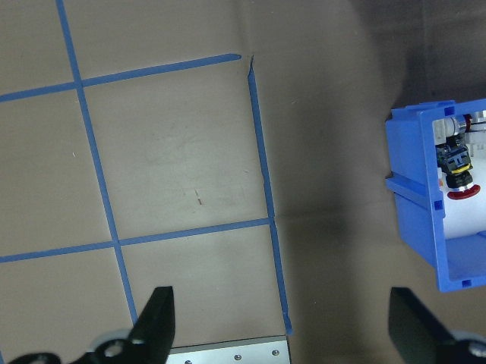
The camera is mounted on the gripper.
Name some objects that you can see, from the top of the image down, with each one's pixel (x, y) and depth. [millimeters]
- white cylinder: [466, 217]; 489 mm
- blue plastic bin: [459, 263]; 423 mm

